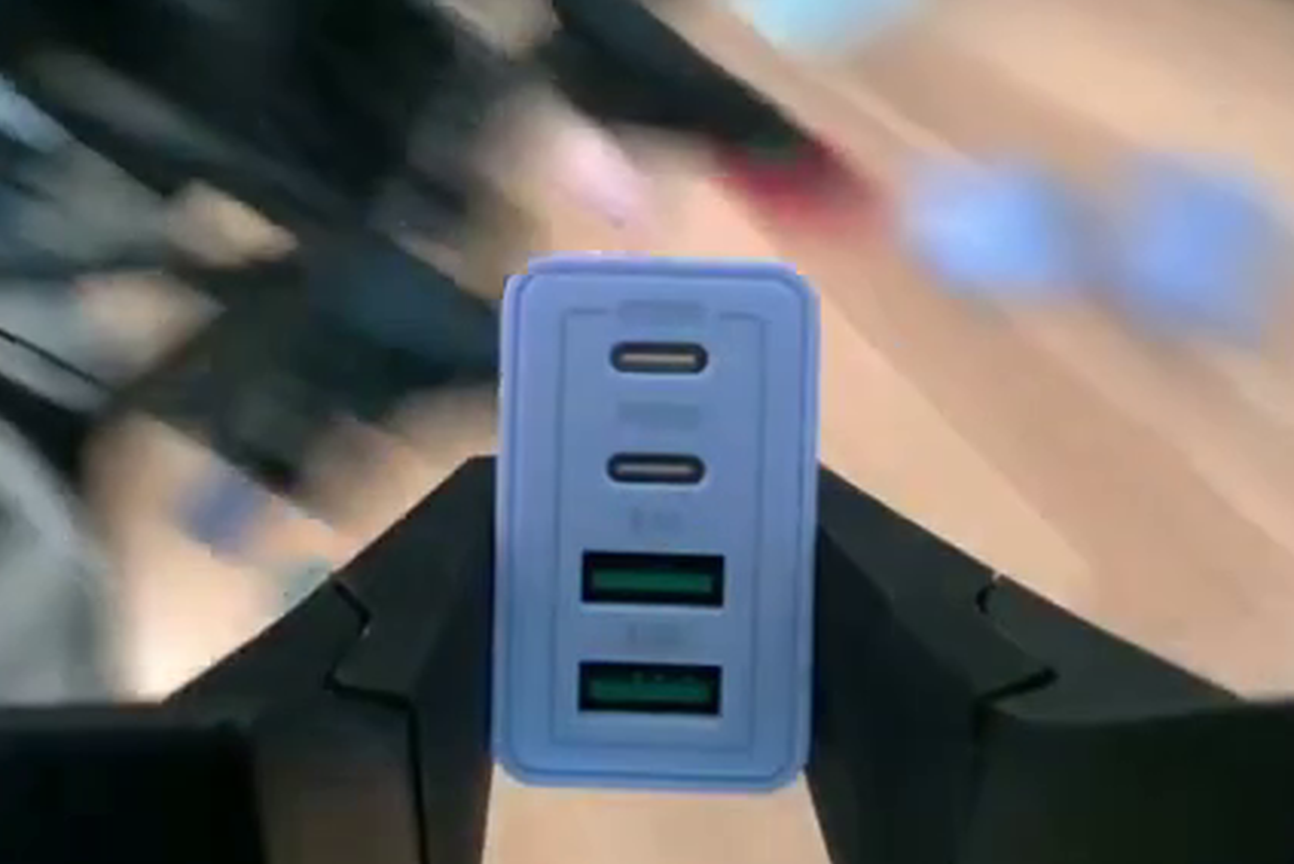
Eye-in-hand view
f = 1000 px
The longest side of the lavender charger at pixel (660, 520) is approximately 0.045 m.
The real width of the lavender charger at pixel (660, 520) is roughly 0.028 m.
The z-distance from the camera to the lavender charger at pixel (660, 520) is 0.085 m.
